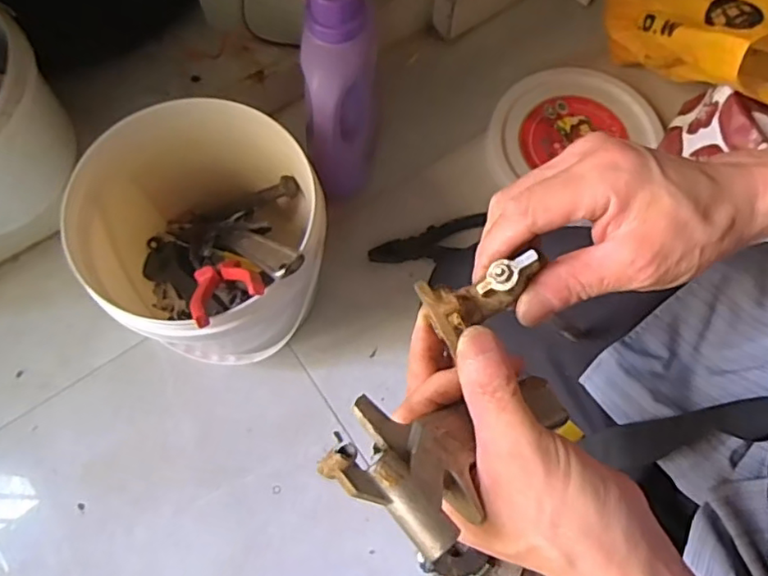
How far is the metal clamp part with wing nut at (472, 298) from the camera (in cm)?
28.3
